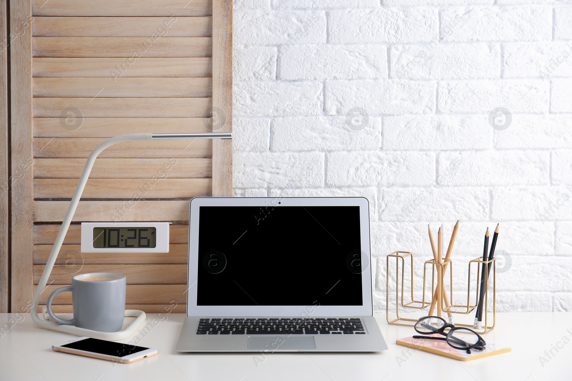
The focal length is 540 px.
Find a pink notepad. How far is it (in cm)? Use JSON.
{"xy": [449, 349], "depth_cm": 82.3}
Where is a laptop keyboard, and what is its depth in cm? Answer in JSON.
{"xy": [280, 325], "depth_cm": 89.8}
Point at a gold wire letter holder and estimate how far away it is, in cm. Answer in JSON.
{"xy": [428, 300], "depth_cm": 106.8}
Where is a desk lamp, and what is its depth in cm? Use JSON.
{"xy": [65, 226], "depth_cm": 94.5}
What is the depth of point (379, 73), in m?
1.060
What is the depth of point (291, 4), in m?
1.053
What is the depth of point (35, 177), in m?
1.030
